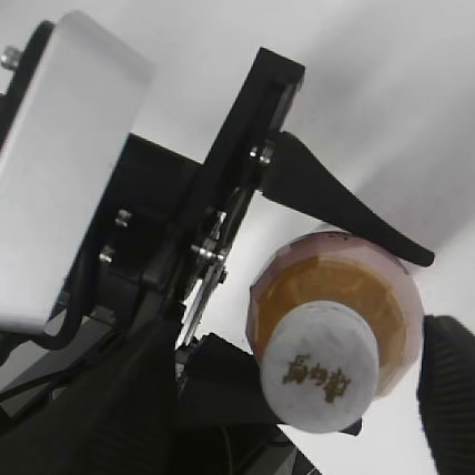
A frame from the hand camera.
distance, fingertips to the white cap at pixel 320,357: 1.4 cm
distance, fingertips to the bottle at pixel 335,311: 2.4 cm
